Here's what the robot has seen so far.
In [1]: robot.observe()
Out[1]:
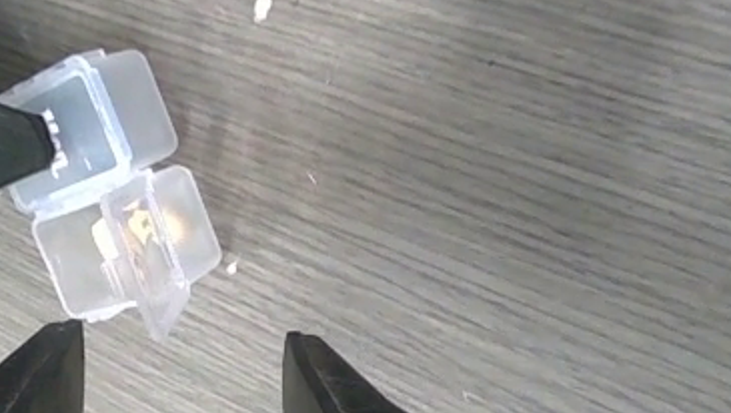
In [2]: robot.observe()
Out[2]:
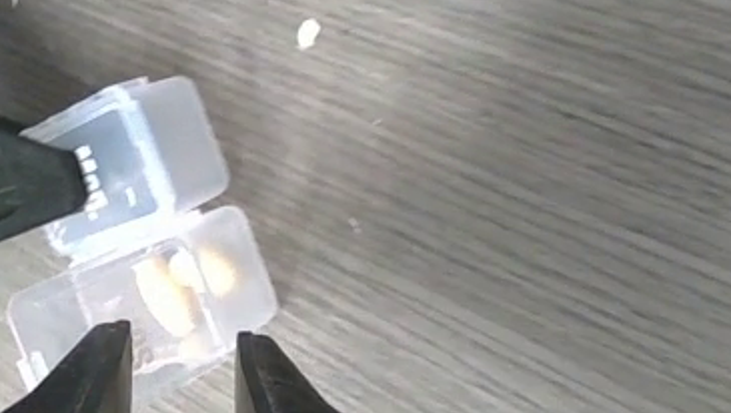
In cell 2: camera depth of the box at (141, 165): 16.2cm
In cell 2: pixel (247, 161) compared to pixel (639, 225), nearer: Pixel (639, 225)
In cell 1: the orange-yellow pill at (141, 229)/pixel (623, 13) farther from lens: The orange-yellow pill at (141, 229)
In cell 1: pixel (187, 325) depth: 21.9cm
